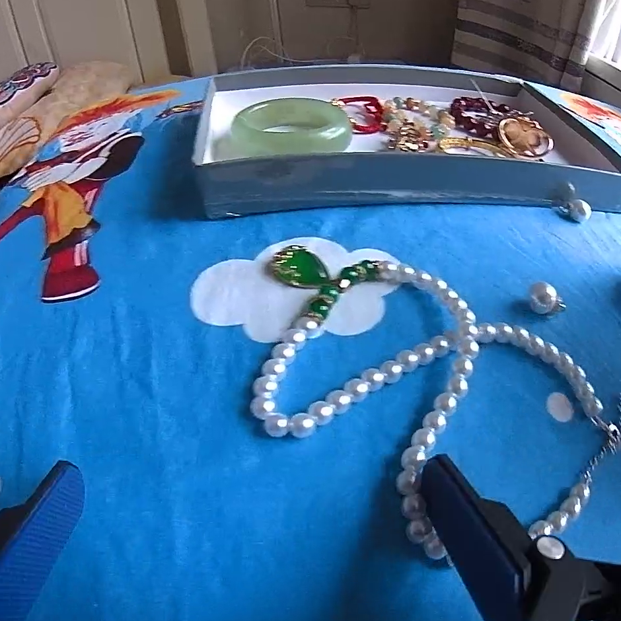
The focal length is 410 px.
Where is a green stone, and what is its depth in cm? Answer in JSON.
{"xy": [294, 263], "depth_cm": 16.8}
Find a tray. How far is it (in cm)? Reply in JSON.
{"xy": [470, 182], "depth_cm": 17.7}
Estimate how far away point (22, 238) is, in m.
0.223
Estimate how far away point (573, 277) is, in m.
0.153
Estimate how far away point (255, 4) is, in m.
0.779
